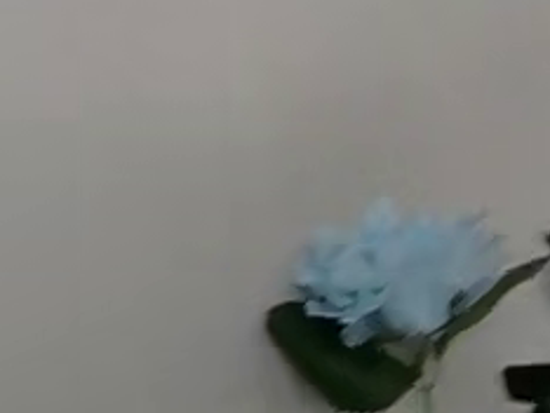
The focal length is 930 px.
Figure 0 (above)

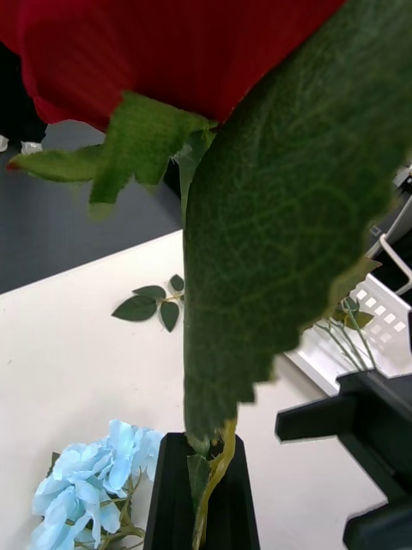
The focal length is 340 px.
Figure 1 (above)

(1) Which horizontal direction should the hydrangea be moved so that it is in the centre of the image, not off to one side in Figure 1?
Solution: right
